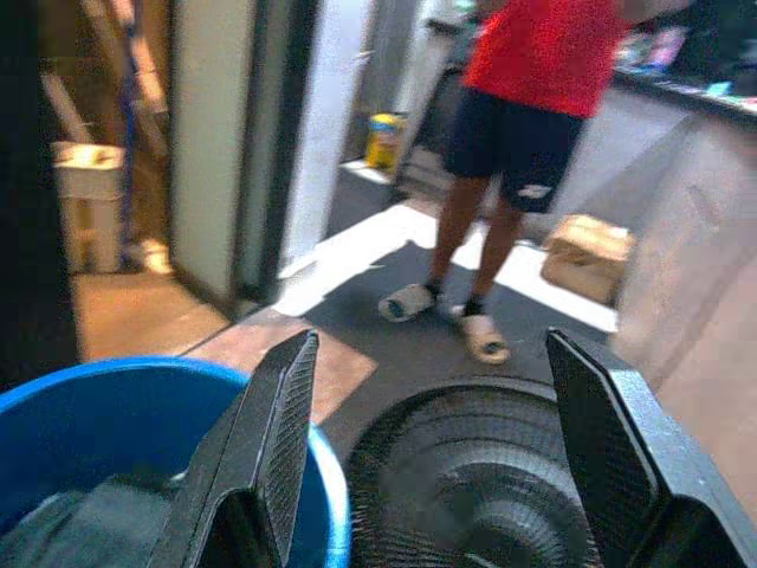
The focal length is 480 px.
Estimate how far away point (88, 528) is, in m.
0.39
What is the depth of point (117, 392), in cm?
42.9
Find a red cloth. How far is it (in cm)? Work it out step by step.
Location: (545, 52)
Opposite edges: (484, 32), (612, 61)
Span in pixels = √((612 - 484)² + (61 - 32)²) = 131 px
Actual span ≈ 30.3 cm
Distance = focal length × actual span / span in pixels = 480 × 30.3 / 131 = 111.0 cm
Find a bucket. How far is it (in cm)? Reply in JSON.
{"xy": [62, 417], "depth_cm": 41.0}
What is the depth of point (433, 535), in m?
0.44
